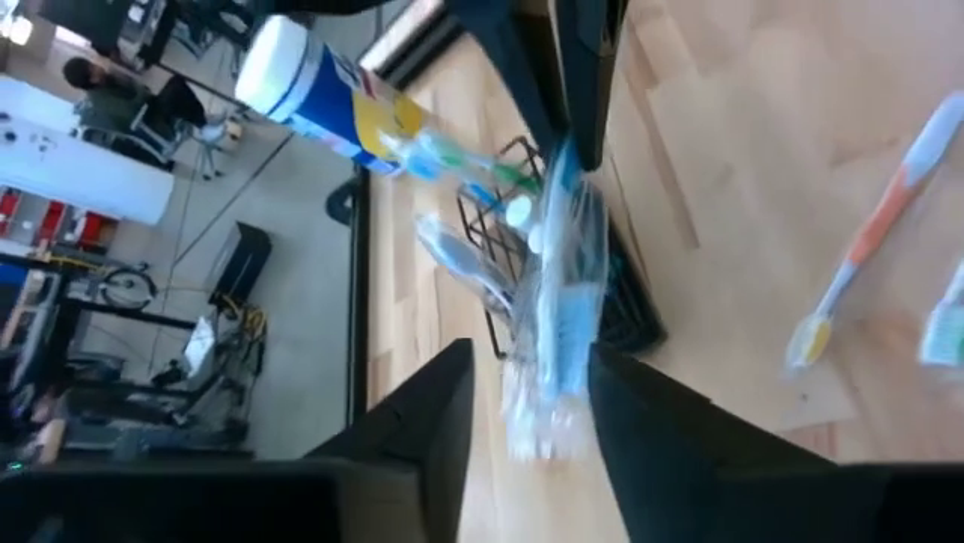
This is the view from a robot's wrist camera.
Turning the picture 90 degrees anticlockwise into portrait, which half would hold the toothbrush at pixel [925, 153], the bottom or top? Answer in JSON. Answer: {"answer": "top"}
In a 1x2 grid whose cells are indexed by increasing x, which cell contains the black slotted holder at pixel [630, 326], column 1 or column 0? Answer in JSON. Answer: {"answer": "column 1"}
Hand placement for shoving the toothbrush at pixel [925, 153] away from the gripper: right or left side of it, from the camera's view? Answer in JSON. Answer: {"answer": "left"}
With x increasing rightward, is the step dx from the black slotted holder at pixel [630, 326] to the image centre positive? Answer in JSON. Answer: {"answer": "no"}
